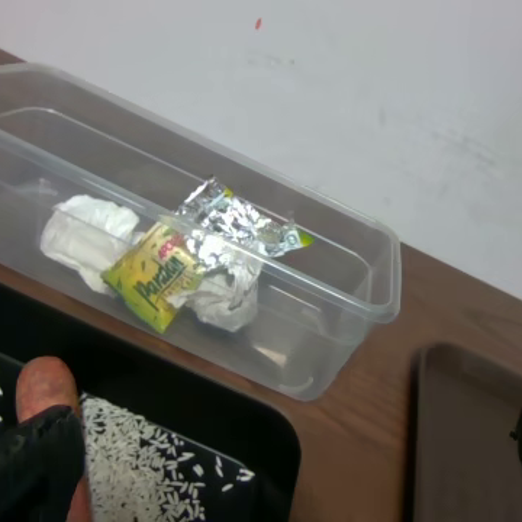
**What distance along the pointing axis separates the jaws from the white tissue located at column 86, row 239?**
7.6 in

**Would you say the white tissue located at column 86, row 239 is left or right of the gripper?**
Left

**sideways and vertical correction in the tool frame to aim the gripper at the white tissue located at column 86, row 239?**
5.1 in left, then 1.7 in down

